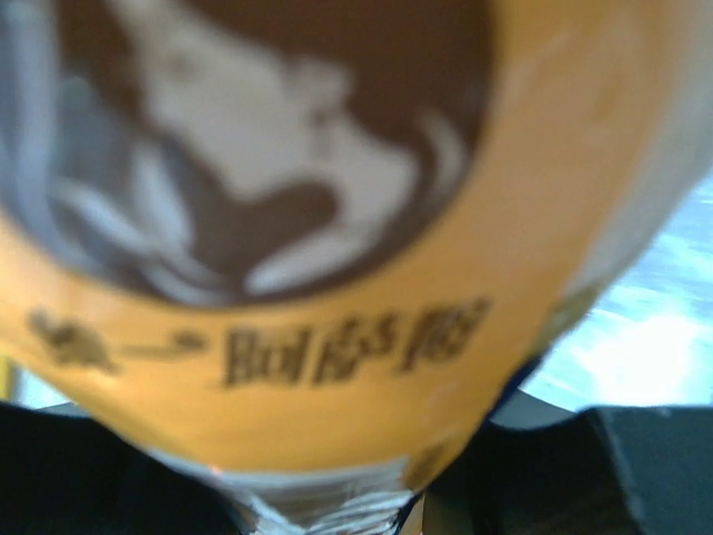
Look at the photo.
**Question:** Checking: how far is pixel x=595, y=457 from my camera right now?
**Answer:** 3.9 centimeters.

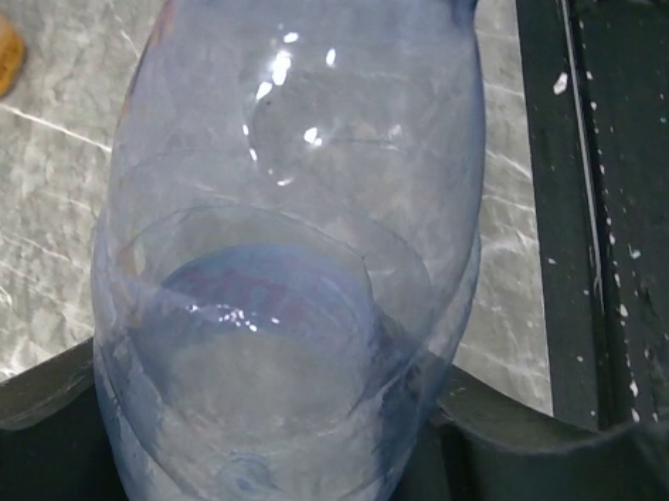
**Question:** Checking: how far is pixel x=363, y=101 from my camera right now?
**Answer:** 33.9 centimeters.

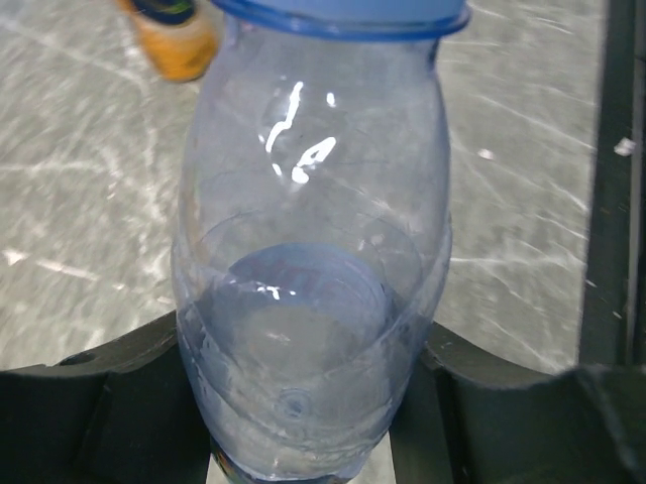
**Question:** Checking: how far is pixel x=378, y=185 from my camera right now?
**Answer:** 31.9 centimeters.

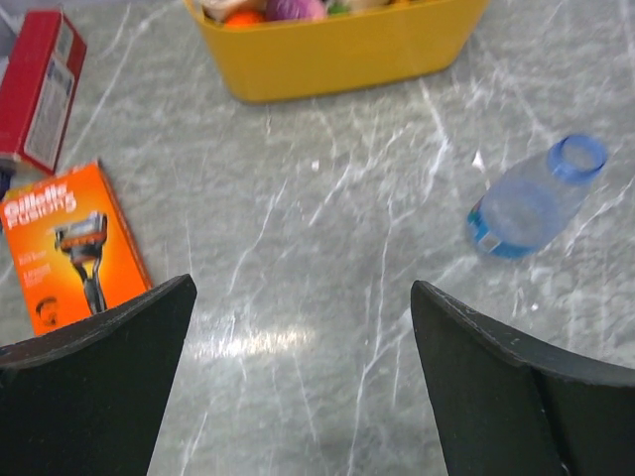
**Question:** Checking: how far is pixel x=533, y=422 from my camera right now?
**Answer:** 6.9 centimeters.

